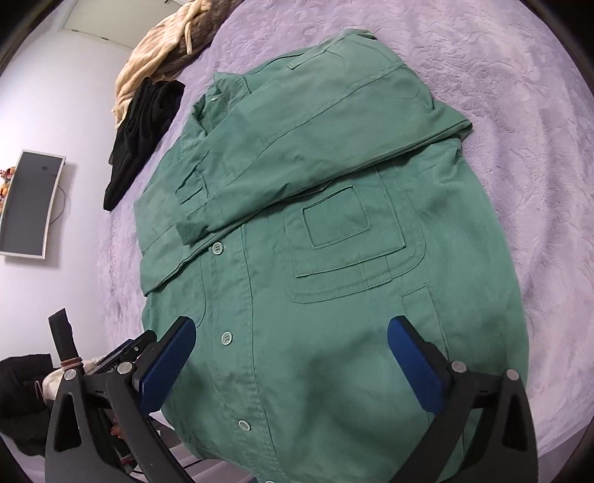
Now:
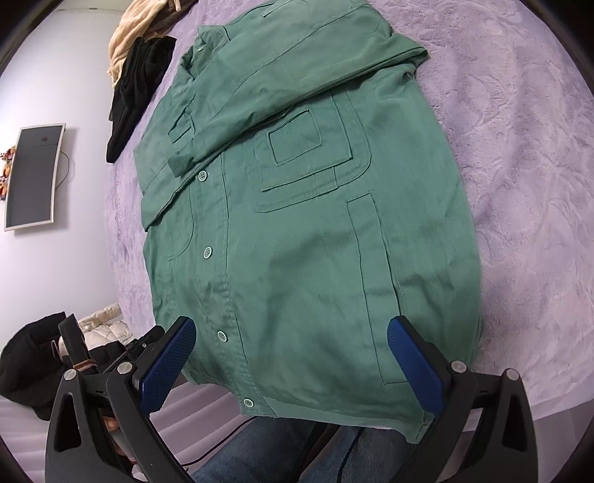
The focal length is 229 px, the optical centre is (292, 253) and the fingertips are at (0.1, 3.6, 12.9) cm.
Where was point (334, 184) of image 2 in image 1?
[387, 276]
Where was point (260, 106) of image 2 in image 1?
[295, 177]
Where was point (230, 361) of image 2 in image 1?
[253, 449]
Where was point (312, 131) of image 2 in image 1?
[357, 212]
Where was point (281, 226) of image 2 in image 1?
[324, 321]
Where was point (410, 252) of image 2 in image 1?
[472, 347]
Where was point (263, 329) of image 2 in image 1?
[300, 425]
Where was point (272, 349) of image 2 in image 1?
[309, 442]
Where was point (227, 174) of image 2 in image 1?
[250, 250]
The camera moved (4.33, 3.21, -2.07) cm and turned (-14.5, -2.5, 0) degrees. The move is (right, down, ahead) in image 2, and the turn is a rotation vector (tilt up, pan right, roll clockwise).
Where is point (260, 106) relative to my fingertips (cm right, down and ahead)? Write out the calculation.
In image 1: (295, 177)
Lens distortion: too large to triangulate
Depth by eye ≈ 19.4 cm
Right of the camera ≈ -3.2 cm
Down from the camera ≈ -14.8 cm
Offset = (right, down, depth) − fingertips = (-3.2, -14.8, 19.4) − (0.1, 3.6, 12.9) = (-3.3, -18.4, 6.5) cm
Is that point where the fingertips would close? no
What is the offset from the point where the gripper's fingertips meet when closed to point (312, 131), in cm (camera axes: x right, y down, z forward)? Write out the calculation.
In image 1: (357, 212)
Lens distortion: large, but it has little effect on this depth
Corrected for the turn = (357, 212) rotated by (14.5, 2.5, 0) degrees = (374, 147)
Parallax in x = 374 − 312 = 62 px
Pixels from centre = 374 − 292 = 82 px
Depth = (focal length × move right − pixels from centre × move ahead) / parallax = (229 × 4.33 − 82 × (-2.07)) / 62 = (991.57 − (-169.74)) / 62 = 1161.31 / 62 = 18.7 cm
Right of the camera ≈ 1.9 cm
Down from the camera ≈ -11.1 cm
Offset = (right, down, depth) − fingertips = (1.9, -11.1, 18.7) − (0.1, 3.6, 12.9) = (1.8, -14.7, 5.8) cm
Is that point where the fingertips would close? no
